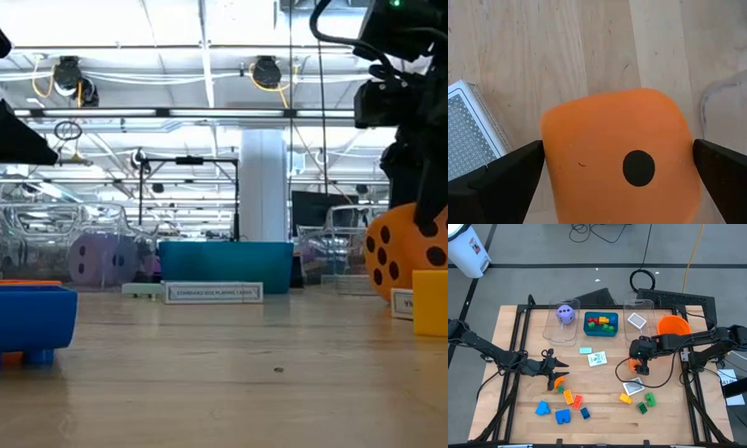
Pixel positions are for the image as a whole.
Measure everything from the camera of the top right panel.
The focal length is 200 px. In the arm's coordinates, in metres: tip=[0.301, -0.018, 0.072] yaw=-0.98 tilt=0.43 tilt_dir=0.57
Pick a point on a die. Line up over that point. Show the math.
Die: pixel (615, 165)
Going straight down, the gripper lands at: (617, 147)
Offset right in the picture ≈ -0.001 m
Offset up in the picture ≈ -0.007 m
Picture right, in the arm's axes = (cos(yaw), sin(yaw)) = (cos(-0.98), sin(-0.98)) = (0.557, -0.830)
Picture up, in the arm's axes = (-sin(yaw), cos(yaw)) = (0.830, 0.557)
Move = offset right × picture right + offset up × picture up = -0.001 × (0.557, -0.830) + (-0.007) × (0.830, 0.557) = (-0.006, -0.003) m
Goal = tip + move = (0.301, -0.018) + (-0.006, -0.003) = (0.295, -0.021) m
Distance to move = √((-0.006)² + (-0.003)²) = 0.007 m
Lined up before the move (within 0.02 m)? 0.007 < 0.02, so yes
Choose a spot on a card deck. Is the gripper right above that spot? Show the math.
Card deck: pixel (451, 140)
Going straight down, the gripper lands at: (617, 147)
Offset right in the picture ≈ -0.125 m
Offset up in the picture ≈ 0.001 m
Picture right, in the arm's axes = (cos(yaw), sin(yaw)) = (cos(-0.98), sin(-0.98)) = (0.557, -0.830)
Picture up, in the arm's axes = (-sin(yaw), cos(yaw)) = (0.830, 0.557)
Move = offset right × picture right + offset up × picture up = -0.125 × (0.557, -0.830) + 0.001 × (0.830, 0.557) = (-0.069, 0.104) m
Goal = tip + move = (0.301, -0.018) + (-0.069, 0.104) = (0.232, 0.086) m
Distance to move = √((-0.069)² + 0.104²) = 0.125 m
Lined up (within 0.02 m)? 0.125 ≥ 0.02, so no
